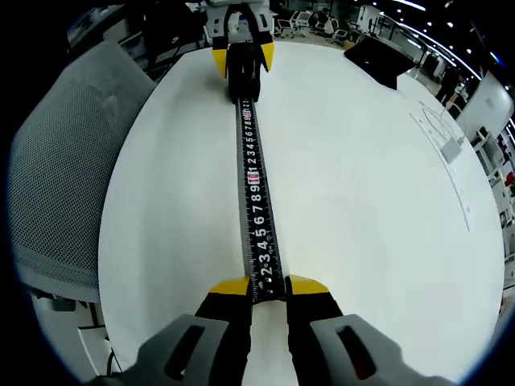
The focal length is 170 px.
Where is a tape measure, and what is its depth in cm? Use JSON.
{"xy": [261, 259], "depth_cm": 12.2}
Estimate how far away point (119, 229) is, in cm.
13.7
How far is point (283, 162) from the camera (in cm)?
17.4
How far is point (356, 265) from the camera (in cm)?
13.0
